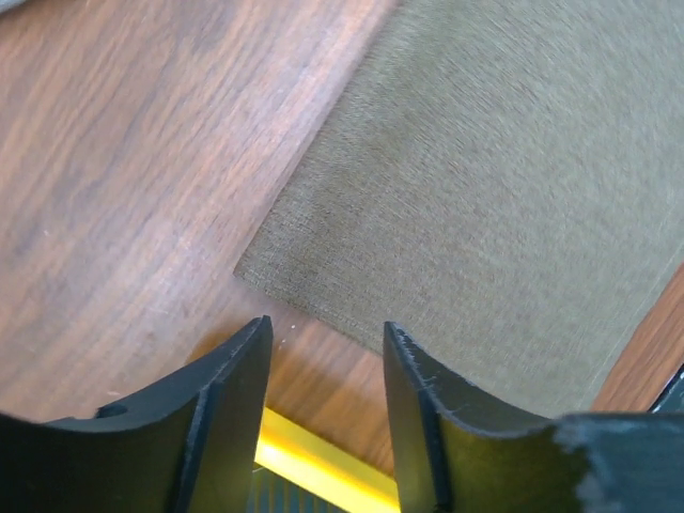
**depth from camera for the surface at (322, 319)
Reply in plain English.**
Maybe 0.238 meters.

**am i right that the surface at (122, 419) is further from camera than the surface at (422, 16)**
No.

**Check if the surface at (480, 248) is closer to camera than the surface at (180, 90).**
No.

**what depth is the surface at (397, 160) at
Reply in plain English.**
Looks like 0.232 meters.

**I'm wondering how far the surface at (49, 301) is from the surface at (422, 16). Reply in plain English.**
I get 0.248 meters.

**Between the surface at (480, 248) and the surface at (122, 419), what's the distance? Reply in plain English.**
About 0.218 meters.

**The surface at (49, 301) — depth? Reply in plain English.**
Roughly 0.215 meters.

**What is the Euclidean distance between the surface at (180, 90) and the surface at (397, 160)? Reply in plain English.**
Estimated: 0.119 meters.

